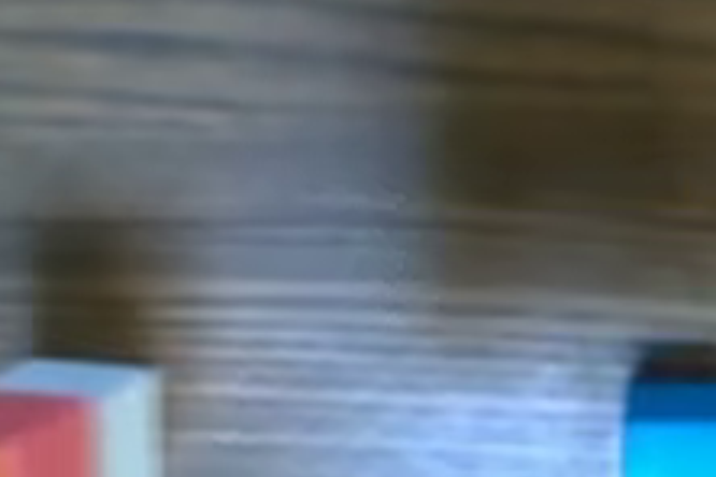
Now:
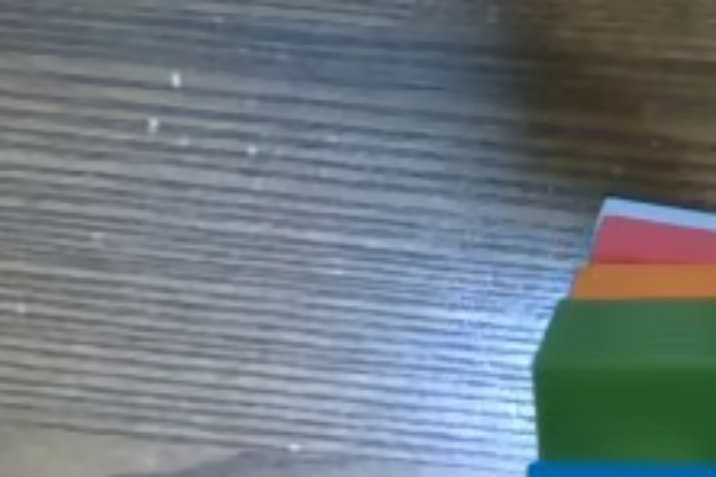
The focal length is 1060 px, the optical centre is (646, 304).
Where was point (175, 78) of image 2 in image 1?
out of view
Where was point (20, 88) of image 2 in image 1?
out of view
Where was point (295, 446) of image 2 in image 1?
out of view
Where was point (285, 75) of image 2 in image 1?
out of view
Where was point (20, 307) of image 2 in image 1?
out of view
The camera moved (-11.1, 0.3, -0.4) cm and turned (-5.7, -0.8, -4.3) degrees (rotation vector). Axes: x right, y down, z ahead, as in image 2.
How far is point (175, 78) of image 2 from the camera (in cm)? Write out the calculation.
In image 1: out of view, so can't triangulate
Depth ~ 21.1 cm
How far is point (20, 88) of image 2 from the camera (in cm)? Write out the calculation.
In image 1: out of view, so can't triangulate
Depth ~ 21.2 cm
